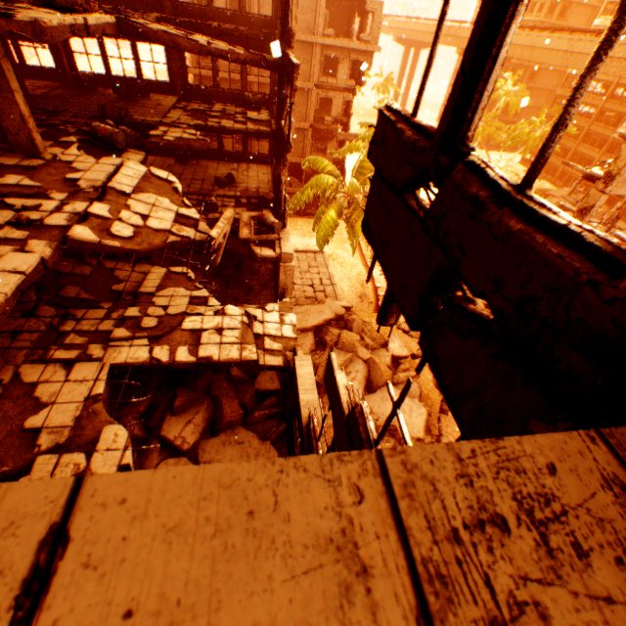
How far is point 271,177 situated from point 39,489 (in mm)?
18797

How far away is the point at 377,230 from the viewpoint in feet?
9.76

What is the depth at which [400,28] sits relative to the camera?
227 feet

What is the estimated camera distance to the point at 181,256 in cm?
1501

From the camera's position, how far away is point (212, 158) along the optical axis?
18.3 metres

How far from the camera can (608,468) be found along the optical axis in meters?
0.69

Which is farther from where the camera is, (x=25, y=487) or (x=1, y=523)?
(x=25, y=487)

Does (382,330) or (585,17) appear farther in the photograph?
(585,17)

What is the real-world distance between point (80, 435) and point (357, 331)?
16.9 m

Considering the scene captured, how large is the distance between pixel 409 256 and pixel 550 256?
1156mm

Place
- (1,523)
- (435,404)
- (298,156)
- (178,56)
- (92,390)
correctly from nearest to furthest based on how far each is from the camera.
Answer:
1. (1,523)
2. (92,390)
3. (178,56)
4. (435,404)
5. (298,156)

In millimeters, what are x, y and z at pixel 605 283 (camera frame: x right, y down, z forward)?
(990, -101, 1058)

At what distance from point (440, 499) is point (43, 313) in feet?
36.3

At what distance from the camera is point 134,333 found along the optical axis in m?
8.50

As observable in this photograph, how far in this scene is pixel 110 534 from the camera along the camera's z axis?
501mm

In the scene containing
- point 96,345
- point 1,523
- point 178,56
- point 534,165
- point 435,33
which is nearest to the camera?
point 1,523

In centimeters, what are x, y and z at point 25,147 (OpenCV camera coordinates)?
(-767, -443, 837)

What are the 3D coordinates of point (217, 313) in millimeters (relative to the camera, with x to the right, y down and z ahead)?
(-2909, 15, 9547)

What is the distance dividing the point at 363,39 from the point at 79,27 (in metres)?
26.7

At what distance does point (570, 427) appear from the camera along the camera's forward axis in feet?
3.39

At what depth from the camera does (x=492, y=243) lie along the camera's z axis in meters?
1.54

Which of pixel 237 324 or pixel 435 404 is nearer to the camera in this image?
pixel 237 324

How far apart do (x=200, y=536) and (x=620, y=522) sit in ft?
2.59
